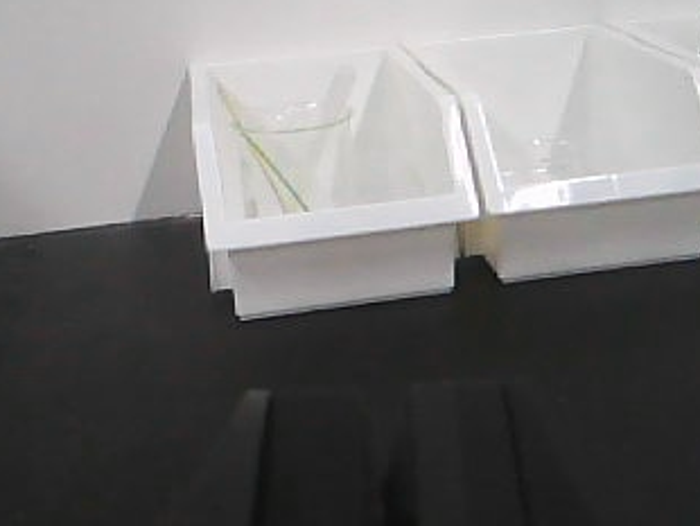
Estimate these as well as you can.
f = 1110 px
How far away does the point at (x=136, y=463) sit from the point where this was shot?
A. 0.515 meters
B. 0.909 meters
A.

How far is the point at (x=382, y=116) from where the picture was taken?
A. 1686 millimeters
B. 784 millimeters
B.

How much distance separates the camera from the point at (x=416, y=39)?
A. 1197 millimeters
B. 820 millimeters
B.

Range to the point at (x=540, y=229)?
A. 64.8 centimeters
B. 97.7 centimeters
A.

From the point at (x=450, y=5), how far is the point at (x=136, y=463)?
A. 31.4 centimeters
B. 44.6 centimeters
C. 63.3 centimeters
B.

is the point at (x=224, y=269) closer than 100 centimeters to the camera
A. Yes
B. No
A.

